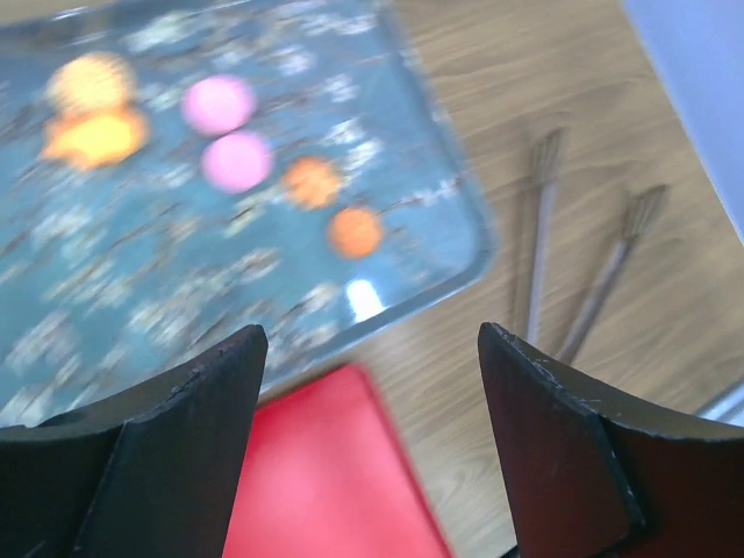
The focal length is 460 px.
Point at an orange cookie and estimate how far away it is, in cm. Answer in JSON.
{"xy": [355, 231], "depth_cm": 36.0}
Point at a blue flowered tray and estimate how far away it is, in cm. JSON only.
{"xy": [133, 264], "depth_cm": 32.5}
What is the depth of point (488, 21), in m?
0.434
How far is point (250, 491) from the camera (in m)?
0.328
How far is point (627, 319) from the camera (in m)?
0.430
